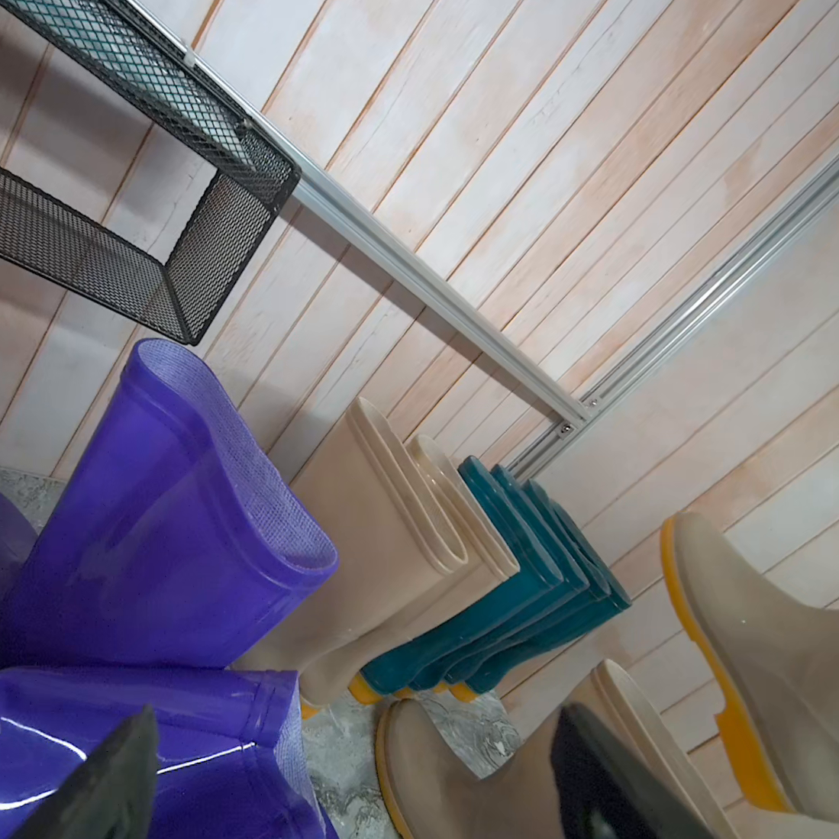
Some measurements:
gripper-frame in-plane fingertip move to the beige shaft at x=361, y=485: right 0.4 cm, then down 13.1 cm
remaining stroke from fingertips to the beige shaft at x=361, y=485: 28.8 cm
